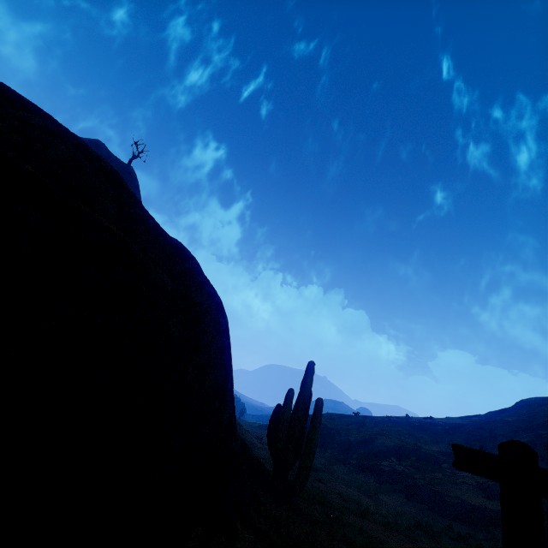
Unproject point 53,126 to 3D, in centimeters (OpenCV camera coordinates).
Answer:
(-531, -356, 660)

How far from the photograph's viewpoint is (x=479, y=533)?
1262 cm

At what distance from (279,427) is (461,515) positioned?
1347cm

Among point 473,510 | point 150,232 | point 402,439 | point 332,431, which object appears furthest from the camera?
point 332,431

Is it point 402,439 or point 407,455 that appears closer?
point 407,455

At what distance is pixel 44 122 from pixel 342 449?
30904mm

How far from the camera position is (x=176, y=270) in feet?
25.3

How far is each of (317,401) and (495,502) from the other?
48.7 ft

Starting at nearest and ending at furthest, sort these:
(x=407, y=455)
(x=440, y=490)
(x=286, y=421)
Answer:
1. (x=286, y=421)
2. (x=440, y=490)
3. (x=407, y=455)

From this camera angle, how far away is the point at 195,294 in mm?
7293

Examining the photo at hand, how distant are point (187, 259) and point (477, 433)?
37.7 meters

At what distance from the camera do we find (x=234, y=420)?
23.0 feet

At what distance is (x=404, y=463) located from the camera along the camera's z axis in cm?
2155

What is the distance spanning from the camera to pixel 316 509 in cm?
884

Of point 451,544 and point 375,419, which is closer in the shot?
point 451,544

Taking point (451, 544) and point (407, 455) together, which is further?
point (407, 455)

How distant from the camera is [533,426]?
88.2 ft

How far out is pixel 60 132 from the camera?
671cm

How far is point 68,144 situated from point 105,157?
26.3 metres

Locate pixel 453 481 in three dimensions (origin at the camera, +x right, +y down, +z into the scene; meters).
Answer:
(11.53, 13.34, 17.61)

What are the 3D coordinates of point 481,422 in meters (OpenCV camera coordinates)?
(24.72, 17.69, 32.62)

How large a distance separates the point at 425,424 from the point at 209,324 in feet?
129

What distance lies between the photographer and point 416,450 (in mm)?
23516
